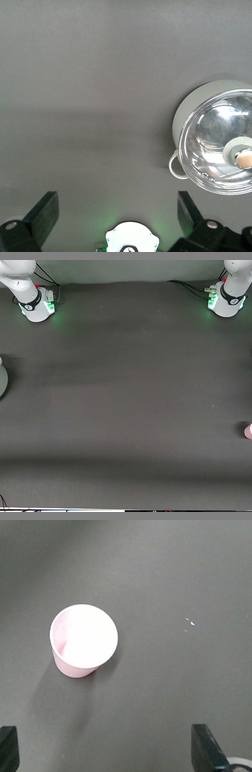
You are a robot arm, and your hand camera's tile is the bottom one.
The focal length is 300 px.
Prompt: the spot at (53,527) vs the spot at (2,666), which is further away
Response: spot at (53,527)

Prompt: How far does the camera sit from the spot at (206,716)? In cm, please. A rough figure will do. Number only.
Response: 42

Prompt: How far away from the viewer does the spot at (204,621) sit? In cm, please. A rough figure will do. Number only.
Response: 49

